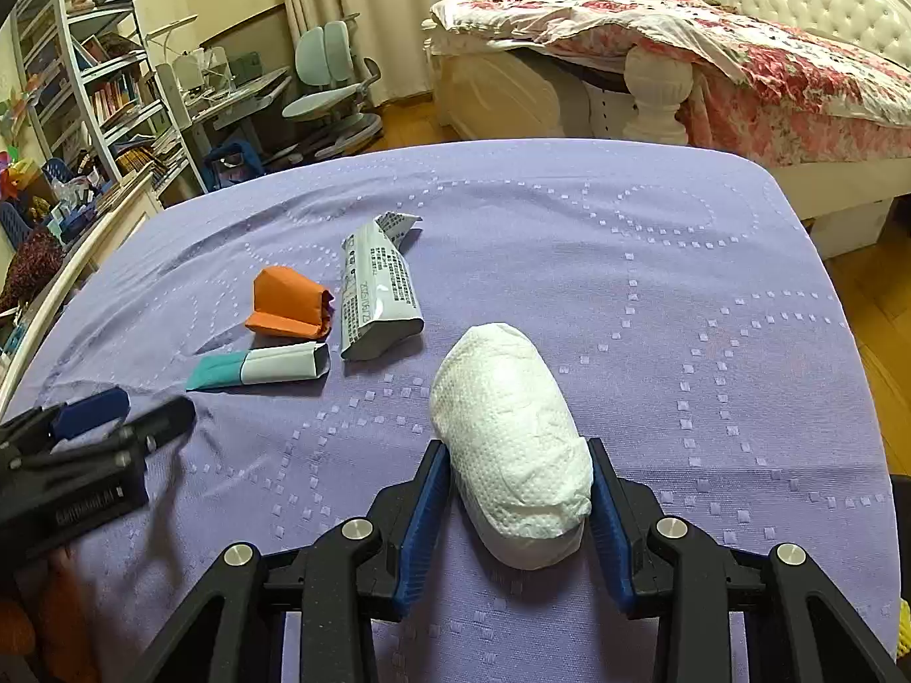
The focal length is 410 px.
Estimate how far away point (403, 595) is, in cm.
6.2
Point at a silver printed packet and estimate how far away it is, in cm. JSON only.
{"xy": [380, 296], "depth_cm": 15.5}
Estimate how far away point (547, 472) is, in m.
0.09
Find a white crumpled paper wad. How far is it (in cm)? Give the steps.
Position in the image: (509, 415)
Edge pixels: (453, 469), (574, 421)
Span in the image = √((574 - 453)² + (469 - 421)²) = 130 px
True span ≈ 3.4 cm
Depth = focal length × true span / span in the image = 410 × 3.4 / 130 = 10.7 cm
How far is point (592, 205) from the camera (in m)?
0.21
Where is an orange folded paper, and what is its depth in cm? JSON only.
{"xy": [287, 306], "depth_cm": 17.1}
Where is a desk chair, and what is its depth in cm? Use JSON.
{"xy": [330, 91], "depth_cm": 169.9}
